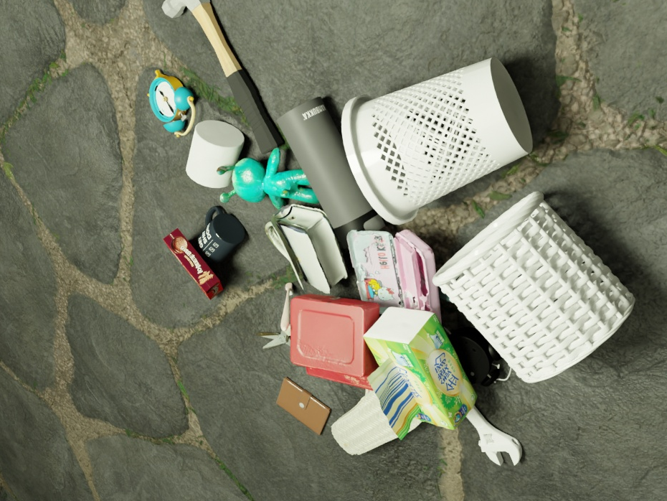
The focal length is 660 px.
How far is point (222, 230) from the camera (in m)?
1.28
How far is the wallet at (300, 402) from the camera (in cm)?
140.1
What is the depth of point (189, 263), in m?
1.33
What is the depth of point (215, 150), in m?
1.18
